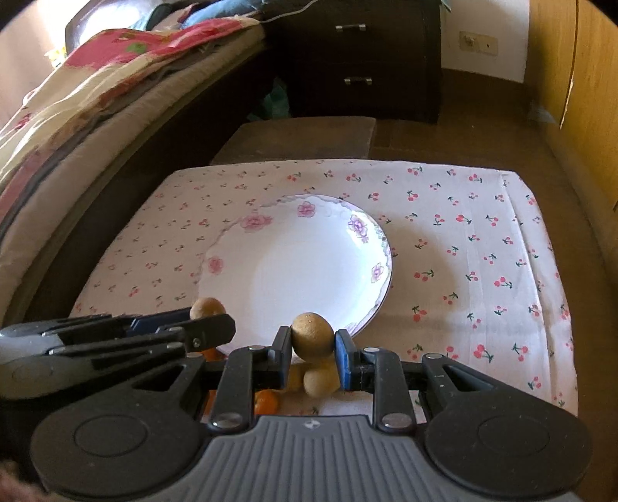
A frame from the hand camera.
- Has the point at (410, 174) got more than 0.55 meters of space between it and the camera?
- No
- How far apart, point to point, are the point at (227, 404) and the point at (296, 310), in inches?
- 7.6 inches
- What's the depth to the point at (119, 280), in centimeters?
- 32.3 centimeters
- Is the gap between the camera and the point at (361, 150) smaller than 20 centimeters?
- No
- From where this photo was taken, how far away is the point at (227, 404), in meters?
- 0.063 meters
